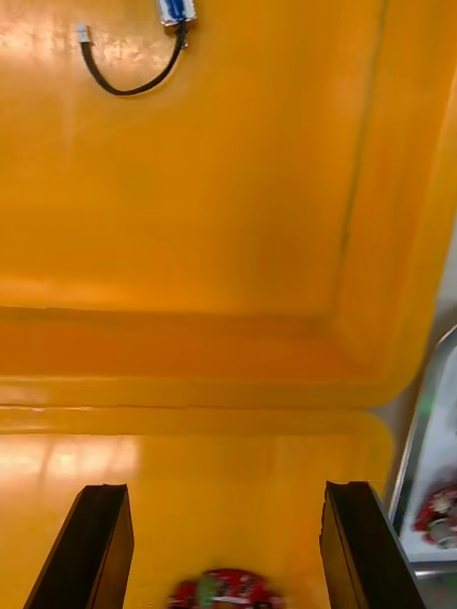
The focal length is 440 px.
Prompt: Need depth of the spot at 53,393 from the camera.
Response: 18.9 centimeters.

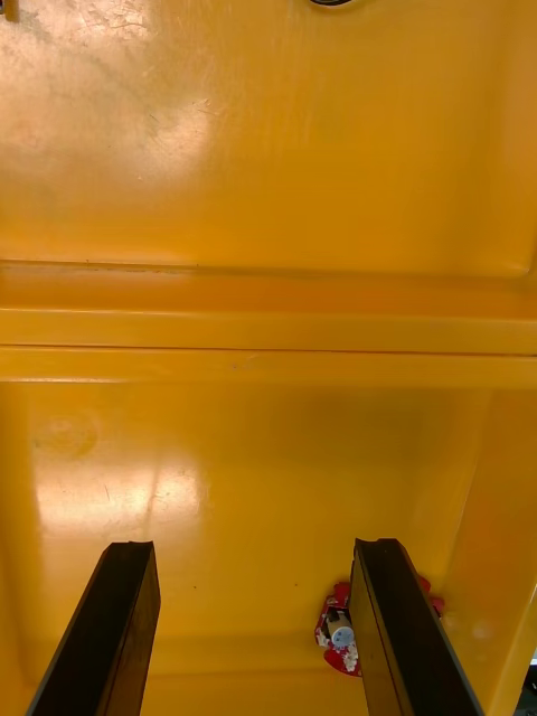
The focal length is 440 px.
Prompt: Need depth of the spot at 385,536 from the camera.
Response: 29.3 centimeters.

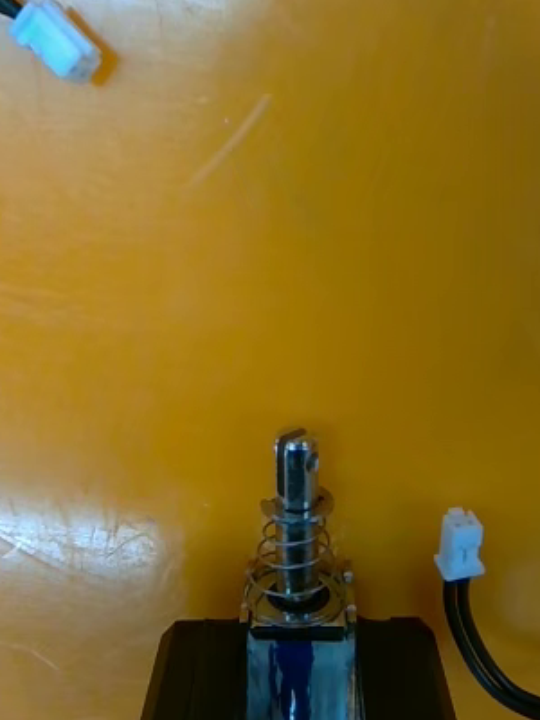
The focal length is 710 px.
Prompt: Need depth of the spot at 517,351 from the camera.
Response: 9.2 centimeters.

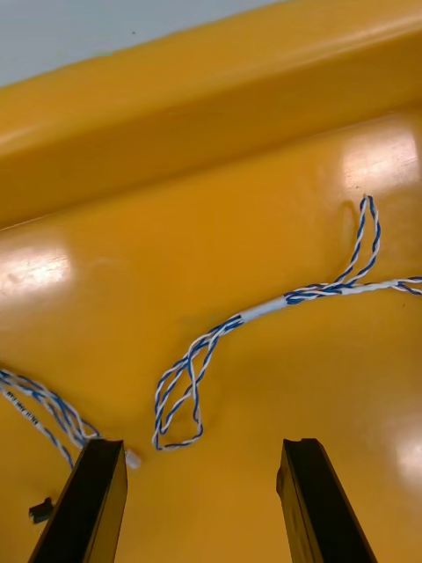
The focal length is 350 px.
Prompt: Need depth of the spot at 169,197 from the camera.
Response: 14.7 centimeters.

